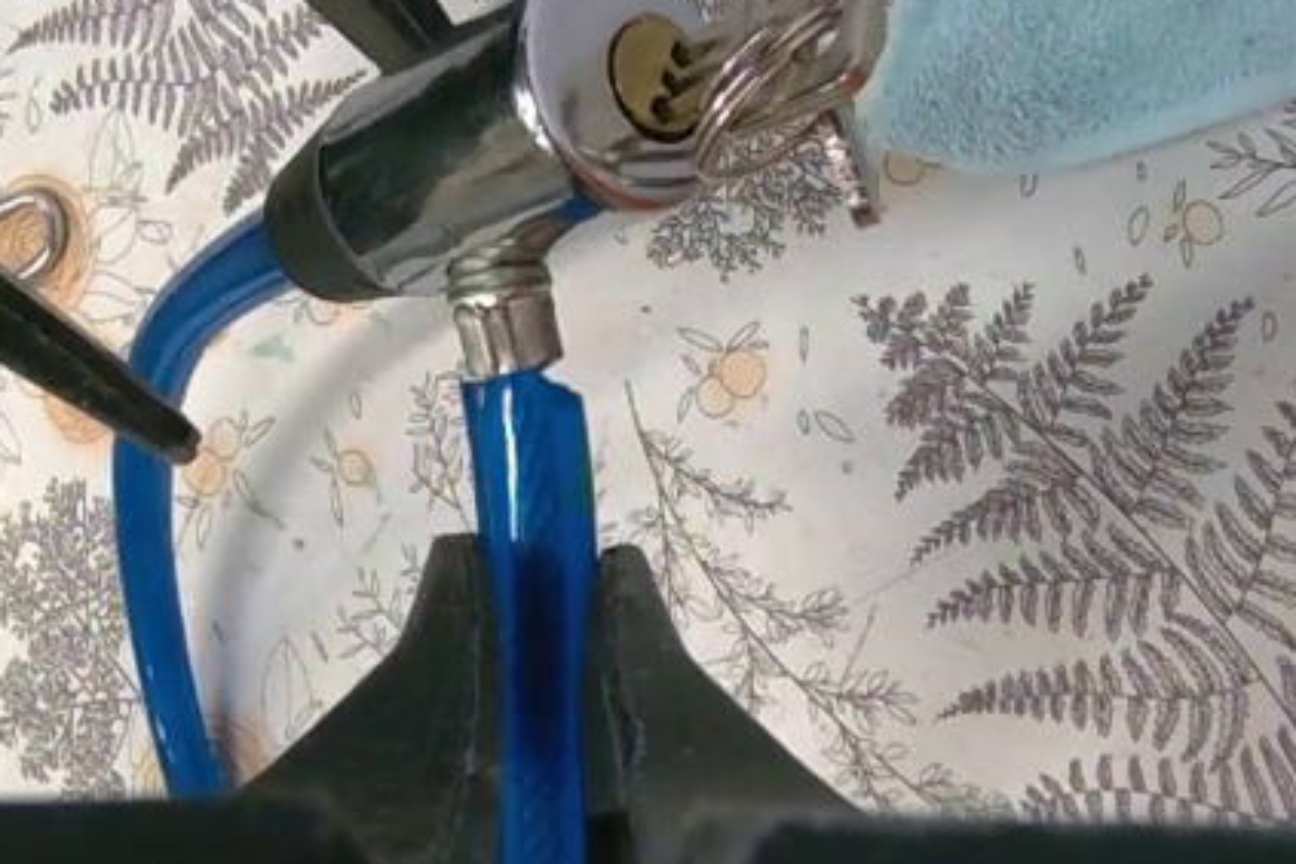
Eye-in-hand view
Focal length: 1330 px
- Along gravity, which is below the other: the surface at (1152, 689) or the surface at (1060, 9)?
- the surface at (1152, 689)
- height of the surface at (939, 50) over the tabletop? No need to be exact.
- 1 inch
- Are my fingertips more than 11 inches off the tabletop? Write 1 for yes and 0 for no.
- 0
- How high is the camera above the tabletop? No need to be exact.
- 11 inches
